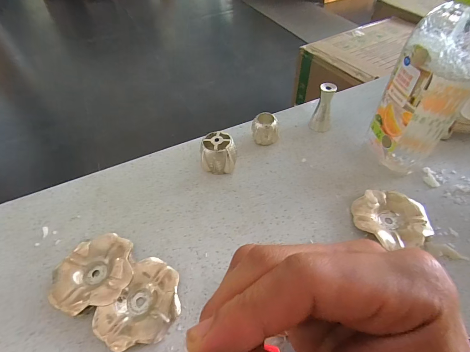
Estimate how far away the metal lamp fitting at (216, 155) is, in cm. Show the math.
Endpoints: (218, 131), (218, 174)
Real size ≈ 4.9 cm
Apparent size = 174 - 131 = 43 px
Focal length ≈ 270 px
Depth = focal length * real size / apparent size = 270 * 4.9 / 43 = 30.8 cm
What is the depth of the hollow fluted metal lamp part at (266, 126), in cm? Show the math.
Endpoints: (264, 112), (264, 145)
Real size ≈ 4.1 cm
Apparent size = 145 - 112 = 33 px
Depth = focal length * real size / apparent size = 270 * 4.1 / 33 = 33.5 cm
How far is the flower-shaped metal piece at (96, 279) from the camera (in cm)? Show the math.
Endpoints: (52, 276), (132, 276)
Real size ≈ 7.0 cm
Apparent size = 132 - 52 = 80 px
Depth = focal length * real size / apparent size = 270 * 7.0 / 80 = 23.6 cm
